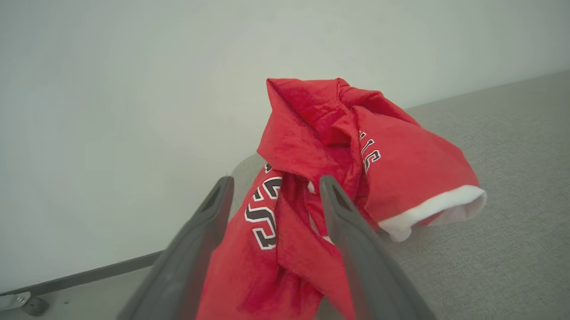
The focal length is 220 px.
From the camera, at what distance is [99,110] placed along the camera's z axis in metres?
0.411

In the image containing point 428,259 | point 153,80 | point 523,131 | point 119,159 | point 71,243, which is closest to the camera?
point 428,259

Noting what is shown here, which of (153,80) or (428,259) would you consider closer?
(428,259)

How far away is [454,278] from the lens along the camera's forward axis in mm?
162

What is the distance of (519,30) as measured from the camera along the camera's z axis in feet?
1.366

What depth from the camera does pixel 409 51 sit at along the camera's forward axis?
42.1 centimetres

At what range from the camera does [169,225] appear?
2.085 feet

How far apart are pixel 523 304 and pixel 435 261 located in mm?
58

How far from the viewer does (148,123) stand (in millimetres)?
443

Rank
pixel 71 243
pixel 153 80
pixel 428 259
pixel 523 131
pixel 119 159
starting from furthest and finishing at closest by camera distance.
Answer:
pixel 71 243
pixel 119 159
pixel 153 80
pixel 523 131
pixel 428 259

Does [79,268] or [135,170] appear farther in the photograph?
[79,268]

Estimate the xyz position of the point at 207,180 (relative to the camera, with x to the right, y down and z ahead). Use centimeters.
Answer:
(-19.6, 1.1, 55.4)

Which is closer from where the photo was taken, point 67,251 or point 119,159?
point 119,159

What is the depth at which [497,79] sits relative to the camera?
0.475m

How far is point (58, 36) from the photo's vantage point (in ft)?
1.080

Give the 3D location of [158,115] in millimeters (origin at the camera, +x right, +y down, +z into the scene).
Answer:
(-253, -121, 436)

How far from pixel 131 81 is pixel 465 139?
540mm

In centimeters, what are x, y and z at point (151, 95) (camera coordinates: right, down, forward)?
(-25.2, -15.3, 41.1)

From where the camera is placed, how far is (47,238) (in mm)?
597

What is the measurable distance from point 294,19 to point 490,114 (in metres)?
0.343

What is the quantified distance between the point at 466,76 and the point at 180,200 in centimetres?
74.0

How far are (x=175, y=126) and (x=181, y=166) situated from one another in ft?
0.339

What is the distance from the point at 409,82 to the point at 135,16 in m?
0.516
